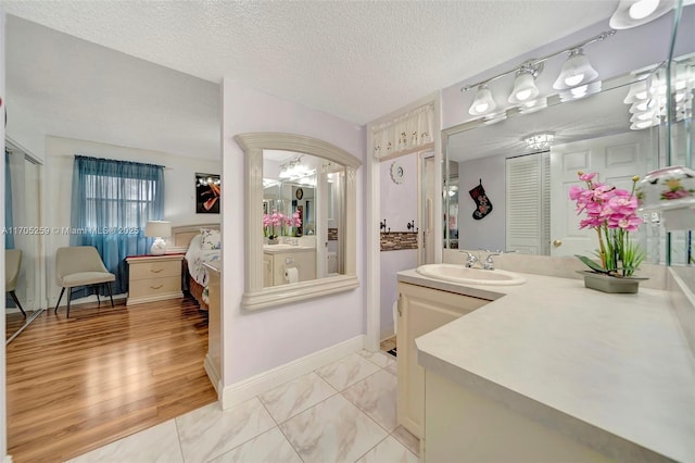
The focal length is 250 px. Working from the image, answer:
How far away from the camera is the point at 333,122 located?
2328 millimetres

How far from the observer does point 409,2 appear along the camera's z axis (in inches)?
45.9

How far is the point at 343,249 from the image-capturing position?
2447 mm

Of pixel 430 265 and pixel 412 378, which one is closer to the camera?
pixel 412 378

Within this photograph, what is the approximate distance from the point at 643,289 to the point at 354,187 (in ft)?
6.44

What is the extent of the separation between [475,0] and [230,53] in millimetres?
1329

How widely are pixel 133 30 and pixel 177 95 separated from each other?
1.19 metres

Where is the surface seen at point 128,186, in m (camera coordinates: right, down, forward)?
(-3.46, -0.71, 3.96)

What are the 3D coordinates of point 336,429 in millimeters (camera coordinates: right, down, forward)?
(-68, 1173, 1481)

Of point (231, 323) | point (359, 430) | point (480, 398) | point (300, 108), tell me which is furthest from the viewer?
point (300, 108)

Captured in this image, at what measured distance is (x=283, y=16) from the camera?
4.06 feet

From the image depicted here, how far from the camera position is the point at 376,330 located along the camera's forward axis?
8.15ft

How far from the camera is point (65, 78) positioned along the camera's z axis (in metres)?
2.12

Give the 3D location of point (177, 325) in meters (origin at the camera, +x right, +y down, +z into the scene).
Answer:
(-2.06, 1.14, 3.03)

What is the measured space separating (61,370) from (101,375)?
1.31 ft

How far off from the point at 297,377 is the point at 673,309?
2115 millimetres

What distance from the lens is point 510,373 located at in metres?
0.48

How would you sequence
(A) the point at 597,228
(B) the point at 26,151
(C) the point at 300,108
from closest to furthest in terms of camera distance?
(A) the point at 597,228 < (C) the point at 300,108 < (B) the point at 26,151

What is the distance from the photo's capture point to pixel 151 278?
390cm

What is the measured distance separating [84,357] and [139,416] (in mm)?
1288

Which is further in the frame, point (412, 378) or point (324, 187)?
point (324, 187)

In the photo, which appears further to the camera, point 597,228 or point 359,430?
point 359,430

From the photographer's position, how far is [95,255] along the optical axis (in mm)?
3619
